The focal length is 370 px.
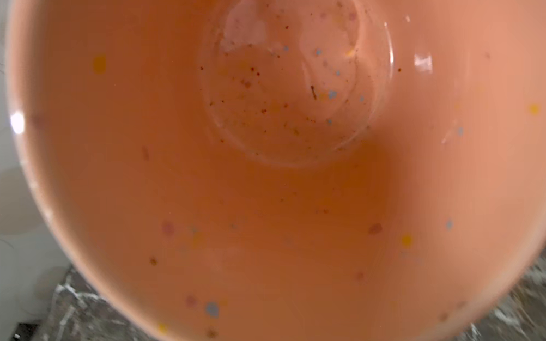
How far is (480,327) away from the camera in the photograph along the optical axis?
0.874 feet

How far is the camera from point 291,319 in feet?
0.235

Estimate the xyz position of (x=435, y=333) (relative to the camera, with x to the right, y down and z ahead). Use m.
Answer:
(0.027, 0.025, 0.061)

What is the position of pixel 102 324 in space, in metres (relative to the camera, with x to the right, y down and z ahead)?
(-0.227, 0.192, 0.561)

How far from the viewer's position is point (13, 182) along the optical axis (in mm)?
648

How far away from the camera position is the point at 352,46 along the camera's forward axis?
10.2cm

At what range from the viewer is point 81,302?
614 millimetres

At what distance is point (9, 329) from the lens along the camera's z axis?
27.62 inches

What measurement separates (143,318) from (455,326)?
5.0cm

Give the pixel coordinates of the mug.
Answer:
(302, 79)

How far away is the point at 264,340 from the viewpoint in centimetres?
6.8

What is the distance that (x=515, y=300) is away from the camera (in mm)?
256
